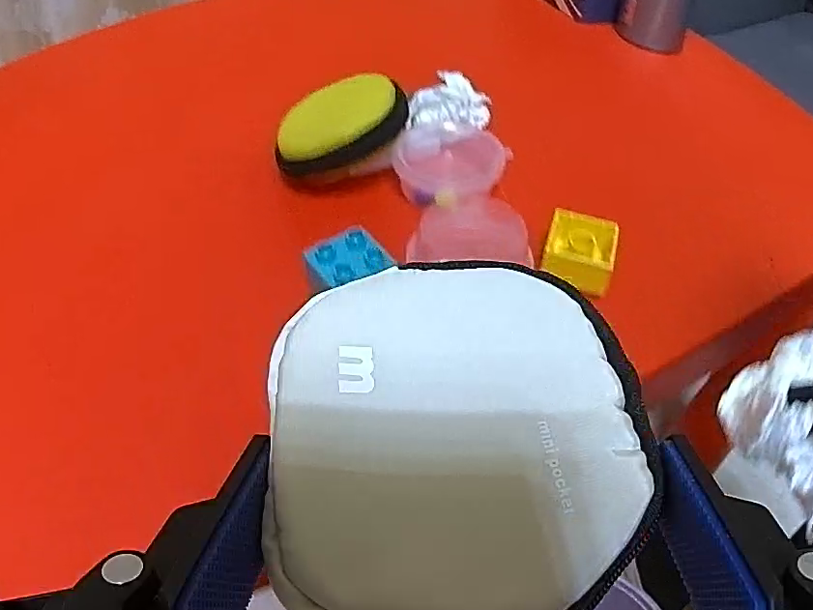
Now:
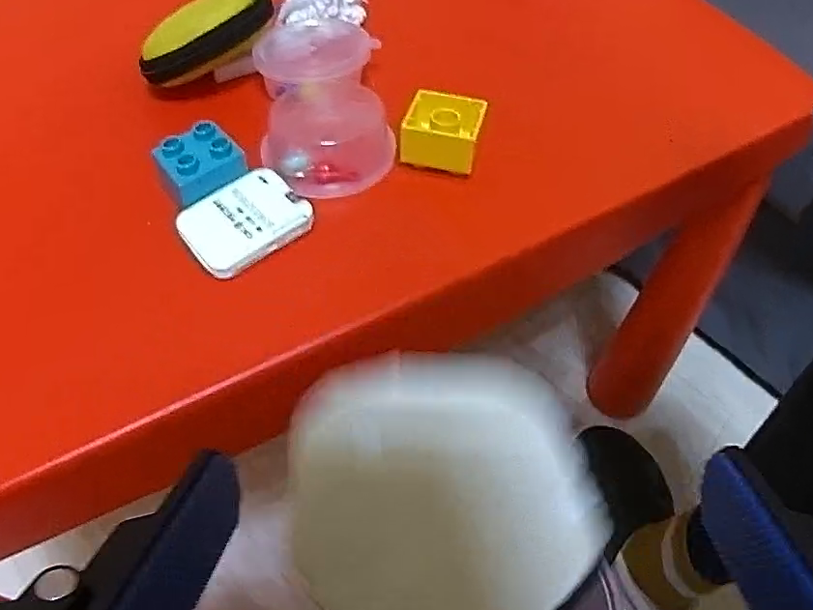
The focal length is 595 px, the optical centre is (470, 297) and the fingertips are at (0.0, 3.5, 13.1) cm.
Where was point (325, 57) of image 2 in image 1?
[465, 168]
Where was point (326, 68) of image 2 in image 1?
[466, 180]
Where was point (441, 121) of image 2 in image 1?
[578, 244]
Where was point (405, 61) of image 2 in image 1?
[522, 162]
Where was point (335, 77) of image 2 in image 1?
[475, 190]
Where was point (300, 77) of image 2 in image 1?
[442, 188]
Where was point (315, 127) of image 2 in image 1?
[462, 243]
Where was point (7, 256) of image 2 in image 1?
[154, 349]
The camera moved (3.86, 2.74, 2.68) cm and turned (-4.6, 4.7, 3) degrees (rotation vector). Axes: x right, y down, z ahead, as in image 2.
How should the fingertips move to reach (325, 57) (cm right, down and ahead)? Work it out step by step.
In image 1: (465, 168)
Lens distortion: too large to triangulate
Depth ≈ 26.7 cm
Right of the camera ≈ -7.1 cm
Down from the camera ≈ -11.7 cm
From the fingertips = (right, down, depth) - fingertips = (-7.1, -11.7, 26.7) - (0.0, 3.5, 13.1) = (-7.1, -15.2, 13.6) cm
Between the fingers? no
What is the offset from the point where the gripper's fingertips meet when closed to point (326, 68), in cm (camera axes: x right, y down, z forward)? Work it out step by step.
In image 1: (466, 180)
Lens distortion: too large to triangulate
Depth ≈ 26.1 cm
Right of the camera ≈ -6.8 cm
Down from the camera ≈ -10.9 cm
From the fingertips = (right, down, depth) - fingertips = (-6.8, -10.9, 26.1) - (0.0, 3.5, 13.1) = (-6.8, -14.4, 13.0) cm
Between the fingers? no
